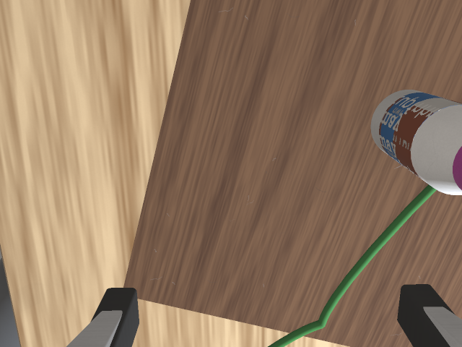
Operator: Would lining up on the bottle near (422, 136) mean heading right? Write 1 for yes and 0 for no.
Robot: 1
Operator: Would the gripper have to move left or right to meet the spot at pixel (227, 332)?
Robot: left
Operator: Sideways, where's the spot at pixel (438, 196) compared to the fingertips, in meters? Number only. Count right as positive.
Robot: 0.129
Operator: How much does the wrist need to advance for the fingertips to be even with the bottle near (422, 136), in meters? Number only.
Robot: 0.096
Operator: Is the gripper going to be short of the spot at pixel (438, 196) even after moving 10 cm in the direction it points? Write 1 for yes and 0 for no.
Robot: 1
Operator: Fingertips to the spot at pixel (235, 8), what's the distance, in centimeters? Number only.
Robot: 18.4
